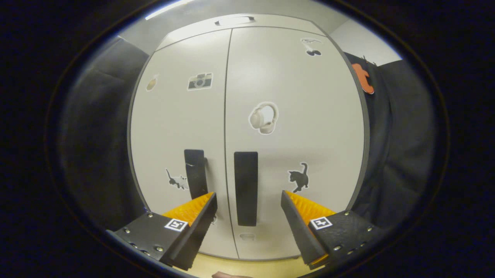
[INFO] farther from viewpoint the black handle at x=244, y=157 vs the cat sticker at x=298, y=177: cat sticker
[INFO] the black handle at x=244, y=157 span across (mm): 31
